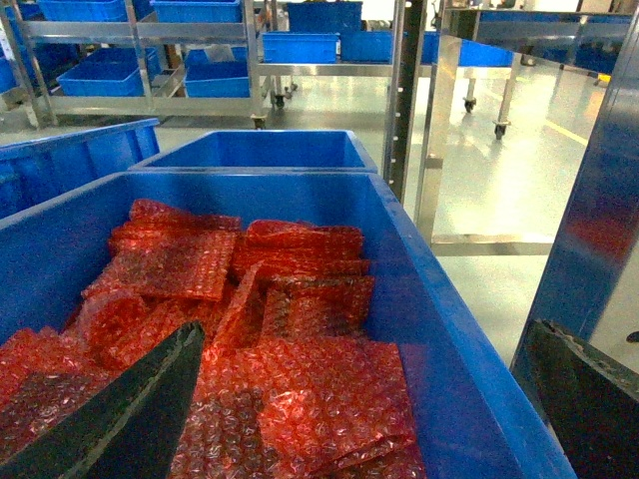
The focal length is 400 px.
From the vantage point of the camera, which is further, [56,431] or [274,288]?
[274,288]

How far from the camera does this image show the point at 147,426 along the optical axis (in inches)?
2.87

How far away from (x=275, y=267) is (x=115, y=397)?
0.349 meters

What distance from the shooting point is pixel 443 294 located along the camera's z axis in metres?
0.225

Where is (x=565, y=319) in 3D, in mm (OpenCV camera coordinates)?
(130, 39, 218)

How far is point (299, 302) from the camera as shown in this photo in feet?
1.329

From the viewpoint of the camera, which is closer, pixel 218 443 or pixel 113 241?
pixel 218 443

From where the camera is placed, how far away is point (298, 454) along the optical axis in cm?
20.9

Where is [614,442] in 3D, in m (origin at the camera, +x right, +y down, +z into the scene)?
(0.054, 0.037, 0.075)

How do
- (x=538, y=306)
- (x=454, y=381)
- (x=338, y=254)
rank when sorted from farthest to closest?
(x=338, y=254)
(x=538, y=306)
(x=454, y=381)

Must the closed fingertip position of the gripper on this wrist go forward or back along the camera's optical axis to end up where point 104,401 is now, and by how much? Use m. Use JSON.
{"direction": "back", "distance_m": 0.032}

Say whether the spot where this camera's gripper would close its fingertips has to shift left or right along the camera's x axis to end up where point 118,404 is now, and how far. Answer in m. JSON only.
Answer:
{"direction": "left", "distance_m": 0.045}

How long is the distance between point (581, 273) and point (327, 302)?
26.3 cm

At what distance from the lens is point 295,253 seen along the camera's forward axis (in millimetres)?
445

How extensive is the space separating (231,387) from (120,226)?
325mm

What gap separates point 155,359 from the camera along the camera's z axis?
0.081 m

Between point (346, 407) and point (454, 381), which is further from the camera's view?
point (346, 407)

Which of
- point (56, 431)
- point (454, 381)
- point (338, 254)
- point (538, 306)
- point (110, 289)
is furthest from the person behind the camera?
point (338, 254)

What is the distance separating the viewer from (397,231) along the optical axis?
1.050 feet

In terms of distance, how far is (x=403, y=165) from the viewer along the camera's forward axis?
816mm

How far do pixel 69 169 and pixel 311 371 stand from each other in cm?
57.9

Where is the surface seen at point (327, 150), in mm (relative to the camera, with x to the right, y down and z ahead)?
(4, -240, 981)

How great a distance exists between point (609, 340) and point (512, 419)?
3.60 inches

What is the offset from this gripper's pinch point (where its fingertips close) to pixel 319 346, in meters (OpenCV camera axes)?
(-0.014, 0.046, 0.178)

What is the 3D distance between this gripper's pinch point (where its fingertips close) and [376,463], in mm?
145

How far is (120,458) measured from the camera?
2.57 inches

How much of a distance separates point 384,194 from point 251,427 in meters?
0.279
